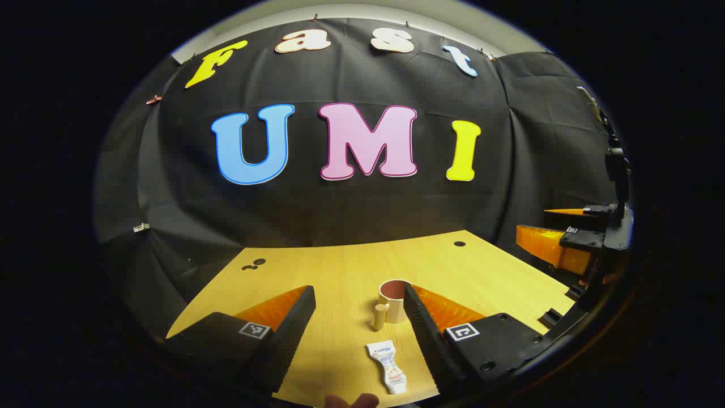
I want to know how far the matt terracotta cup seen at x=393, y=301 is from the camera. Roughly 31.2 centimeters
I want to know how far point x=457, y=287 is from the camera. Roughly 43.1 centimeters
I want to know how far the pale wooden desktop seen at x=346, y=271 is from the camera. Roughly 56.0 centimeters
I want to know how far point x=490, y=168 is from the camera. Roughly 70.7 centimeters
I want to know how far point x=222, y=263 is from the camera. Roughly 66.0 centimeters
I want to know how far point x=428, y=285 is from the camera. Roughly 46.0 centimeters
